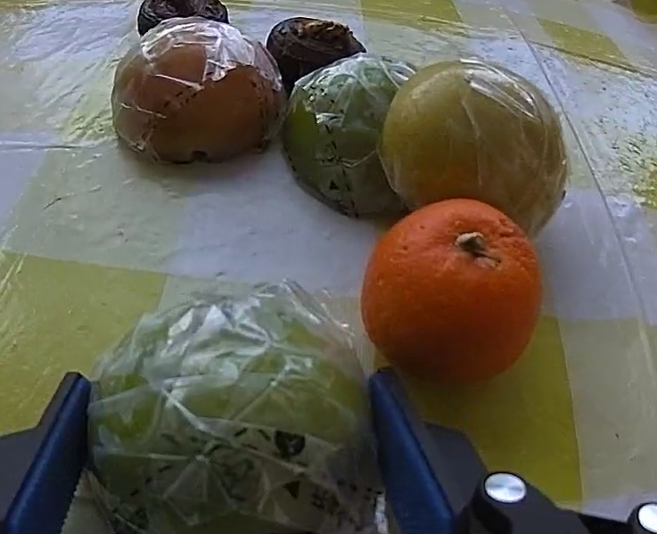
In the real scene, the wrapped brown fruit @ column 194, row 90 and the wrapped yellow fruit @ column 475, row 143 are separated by 87mm, point to point.
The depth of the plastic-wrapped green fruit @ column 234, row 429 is 86mm.
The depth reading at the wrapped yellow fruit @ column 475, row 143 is 134mm.
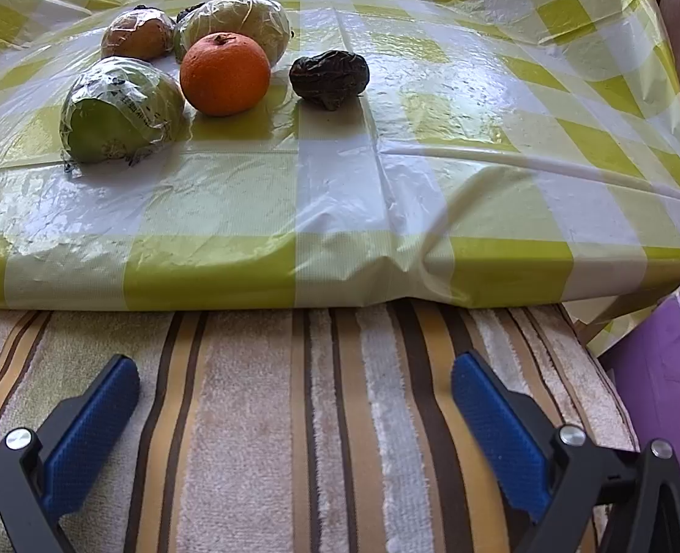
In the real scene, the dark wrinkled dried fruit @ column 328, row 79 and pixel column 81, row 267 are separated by 129mm, point to point.
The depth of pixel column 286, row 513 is 75mm.
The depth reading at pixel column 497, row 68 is 245mm.
